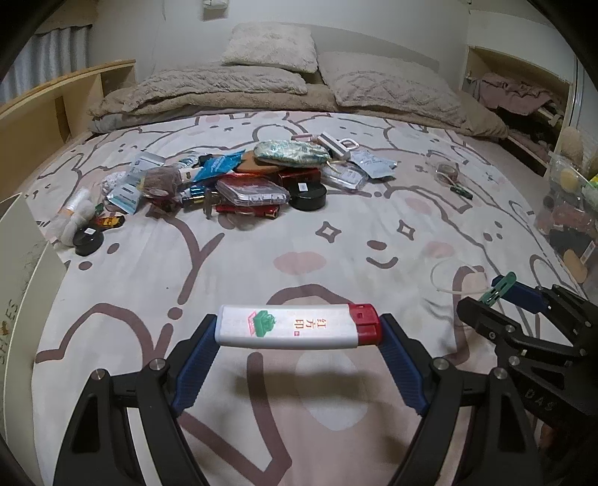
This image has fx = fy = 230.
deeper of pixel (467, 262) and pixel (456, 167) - pixel (456, 167)
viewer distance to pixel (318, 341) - 10.1 cm
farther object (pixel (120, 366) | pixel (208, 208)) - pixel (208, 208)
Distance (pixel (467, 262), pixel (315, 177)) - 22.9 cm
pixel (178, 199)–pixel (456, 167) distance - 60.9 cm
